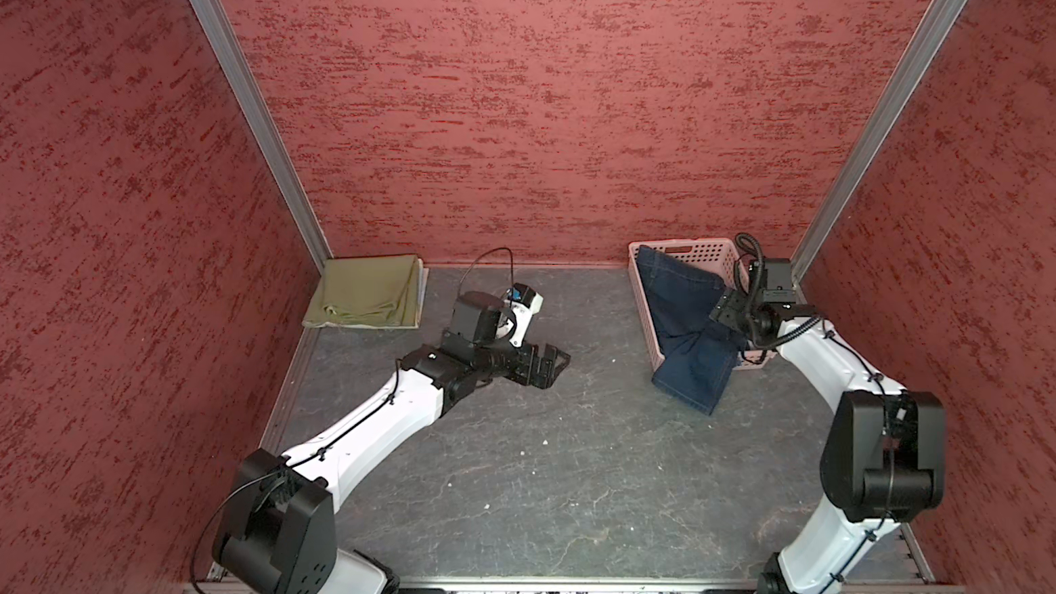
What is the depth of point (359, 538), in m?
0.830
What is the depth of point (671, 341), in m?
0.997
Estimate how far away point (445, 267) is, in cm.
124.3
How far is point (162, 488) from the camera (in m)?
0.724
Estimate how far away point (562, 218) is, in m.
1.158
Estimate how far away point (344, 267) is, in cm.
117.8
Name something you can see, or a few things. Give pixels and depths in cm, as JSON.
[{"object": "olive green skirt", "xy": [373, 291], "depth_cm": 110.4}, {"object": "floral pastel skirt", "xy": [423, 273], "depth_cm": 121.4}]
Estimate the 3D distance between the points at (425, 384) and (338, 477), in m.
0.149
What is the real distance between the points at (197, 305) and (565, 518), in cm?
71.0
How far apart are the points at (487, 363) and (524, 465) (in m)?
0.308
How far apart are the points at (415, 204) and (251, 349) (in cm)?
45.6
